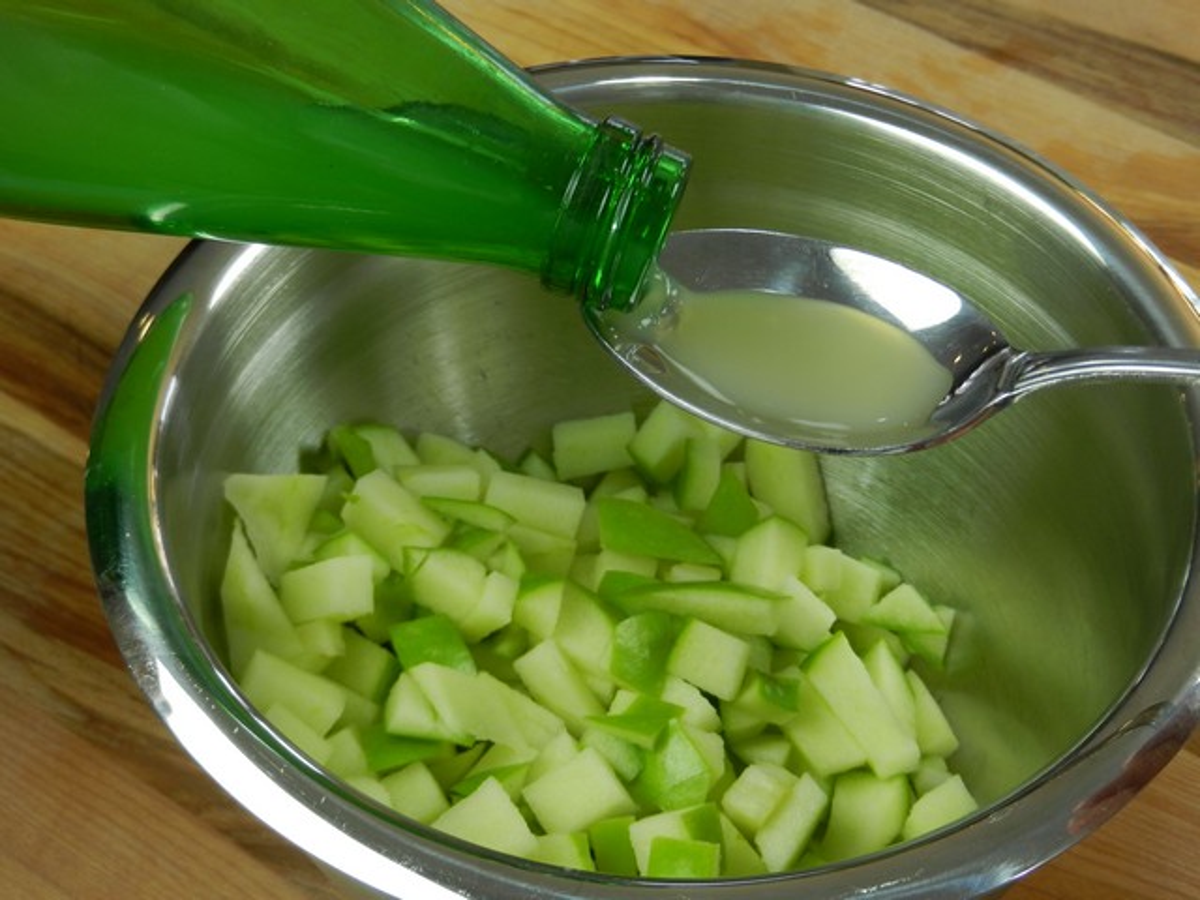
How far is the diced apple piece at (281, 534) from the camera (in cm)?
28.3
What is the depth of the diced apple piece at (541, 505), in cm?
30.7
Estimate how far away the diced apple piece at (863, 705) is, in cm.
27.8
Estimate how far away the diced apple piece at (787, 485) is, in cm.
31.9
